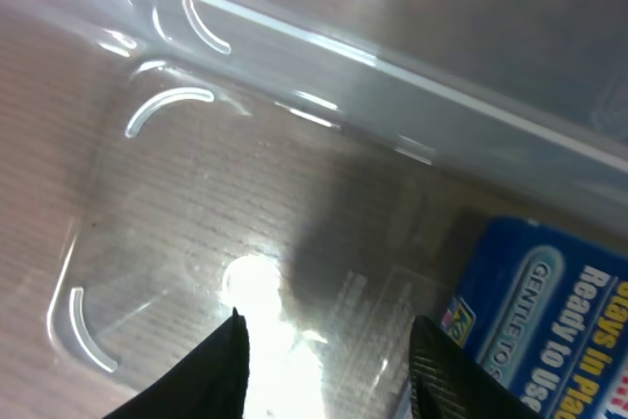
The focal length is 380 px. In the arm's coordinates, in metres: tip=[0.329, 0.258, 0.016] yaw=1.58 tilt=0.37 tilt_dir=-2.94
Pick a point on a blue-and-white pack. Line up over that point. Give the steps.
Blue-and-white pack: pixel (573, 321)
Where the gripper would land: (335, 312)
Gap right in the image ≈ 0.054 m
Gap up in the image ≈ 0.012 m (measured in the arm's xy plane; from this camera angle, the point appears below the landing spot)
Image right, in the arm's axes = (cos(yaw), sin(yaw)) = (cos(1.58), sin(1.58)) = (-0.009, 1.000)
Image up, in the arm's axes = (-sin(yaw), cos(yaw)) = (-1.000, -0.009)
Move = gap right · image right + gap up · image up = 0.054 · (-0.009, 1.000) + 0.012 · (-1.000, -0.009) = (-0.012, 0.054) m
Goal = tip + move = (0.329, 0.258) + (-0.012, 0.054) = (0.317, 0.312) m
Distance to move = √((-0.012)² + 0.054²) = 0.055 m
Lined up before the move (within 0.02 m)? 0.055 ≥ 0.02, so no
